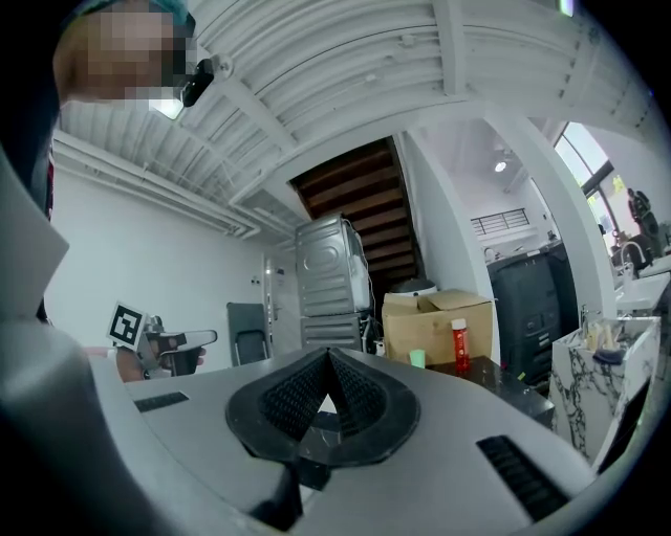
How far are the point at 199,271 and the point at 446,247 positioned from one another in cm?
278.8

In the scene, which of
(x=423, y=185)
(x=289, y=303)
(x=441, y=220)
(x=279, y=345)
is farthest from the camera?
(x=289, y=303)

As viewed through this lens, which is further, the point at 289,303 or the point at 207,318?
the point at 289,303

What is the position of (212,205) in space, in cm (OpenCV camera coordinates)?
(-151.0, -76.1, 157.9)

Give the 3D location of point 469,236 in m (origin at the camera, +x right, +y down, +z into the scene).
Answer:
(0.836, -0.199, 0.810)

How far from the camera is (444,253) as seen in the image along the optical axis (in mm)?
1288

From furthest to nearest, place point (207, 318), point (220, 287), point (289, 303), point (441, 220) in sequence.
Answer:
1. point (289, 303)
2. point (220, 287)
3. point (207, 318)
4. point (441, 220)

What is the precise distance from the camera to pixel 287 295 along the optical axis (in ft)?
9.749

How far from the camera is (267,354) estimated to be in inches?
84.70

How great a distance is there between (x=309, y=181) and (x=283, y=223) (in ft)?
2.705

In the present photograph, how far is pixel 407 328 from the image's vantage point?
2.259 ft

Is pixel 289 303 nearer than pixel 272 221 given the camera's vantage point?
No

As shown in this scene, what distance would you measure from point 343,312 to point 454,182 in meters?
4.739

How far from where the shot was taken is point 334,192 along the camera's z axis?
1835mm

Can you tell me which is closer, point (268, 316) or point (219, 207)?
point (219, 207)

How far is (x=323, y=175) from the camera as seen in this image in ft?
5.502

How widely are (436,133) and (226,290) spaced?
4.706 meters

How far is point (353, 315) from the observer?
1.086m

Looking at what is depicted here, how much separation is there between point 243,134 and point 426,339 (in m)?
2.176

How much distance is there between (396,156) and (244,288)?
273.3cm

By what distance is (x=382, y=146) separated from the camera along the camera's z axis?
1434mm

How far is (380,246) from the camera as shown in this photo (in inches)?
93.94

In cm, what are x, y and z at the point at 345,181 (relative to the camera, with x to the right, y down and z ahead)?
(11.8, -104.7, 178.0)
